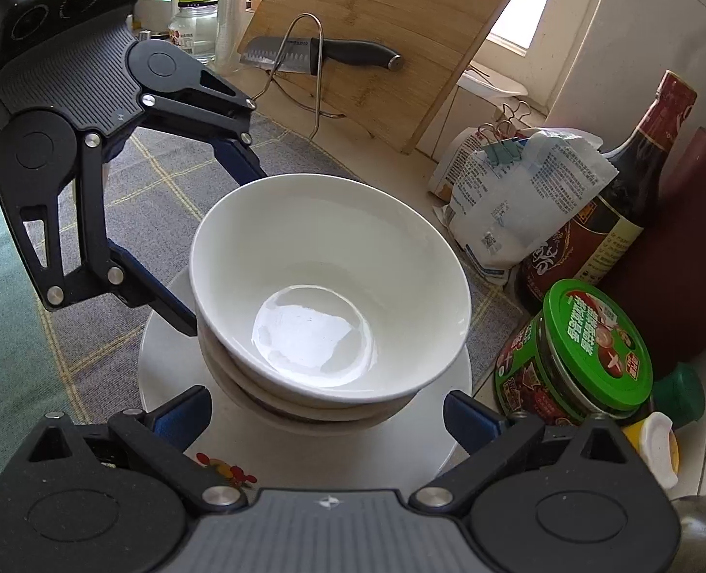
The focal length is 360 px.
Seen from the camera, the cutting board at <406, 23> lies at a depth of 287 mm.
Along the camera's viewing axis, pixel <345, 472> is 164 mm out.
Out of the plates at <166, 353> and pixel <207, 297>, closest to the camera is pixel <207, 297>.
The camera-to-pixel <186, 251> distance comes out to 262 mm.
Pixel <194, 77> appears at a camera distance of 161 mm.
